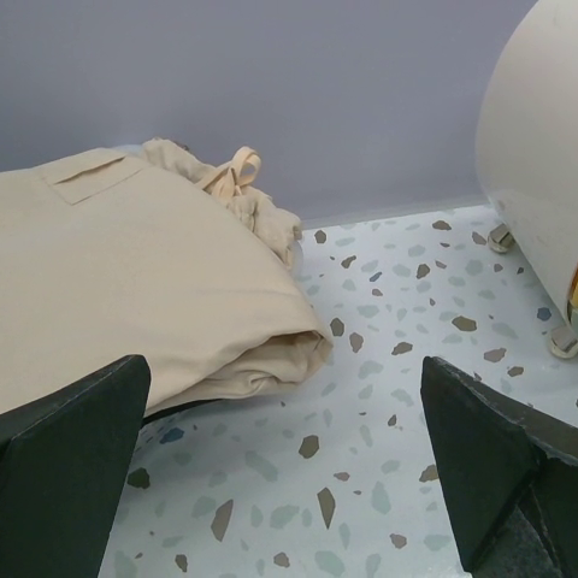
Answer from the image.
Point to the crumpled beige cloth bag, then give the depth in inches. (Use unknown if it's out of view.) -> <74, 276>, 11 inches
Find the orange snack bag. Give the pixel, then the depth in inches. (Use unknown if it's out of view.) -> unknown
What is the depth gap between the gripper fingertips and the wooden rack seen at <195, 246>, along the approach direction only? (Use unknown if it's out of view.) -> unknown
